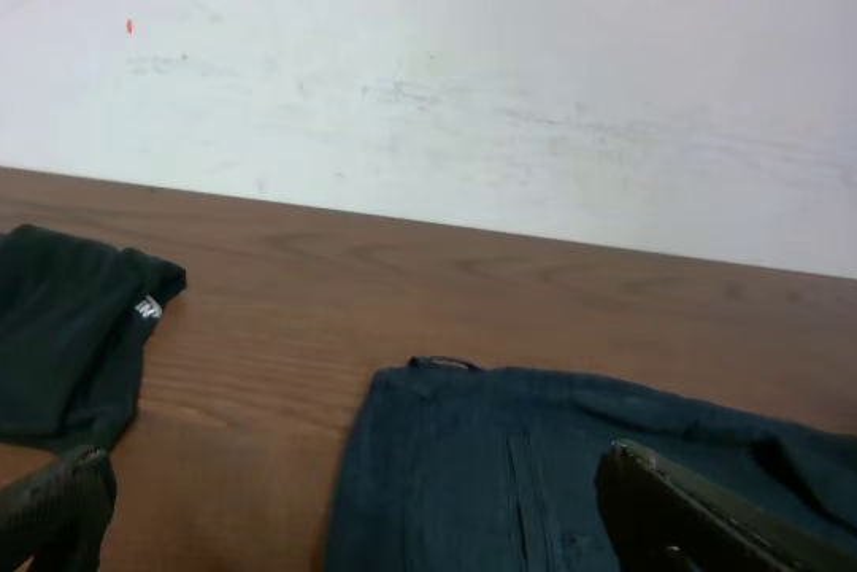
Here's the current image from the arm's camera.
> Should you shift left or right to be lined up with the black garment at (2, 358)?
left
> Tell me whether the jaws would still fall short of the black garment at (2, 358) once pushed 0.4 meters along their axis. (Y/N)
N
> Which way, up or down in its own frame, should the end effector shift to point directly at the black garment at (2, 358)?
down
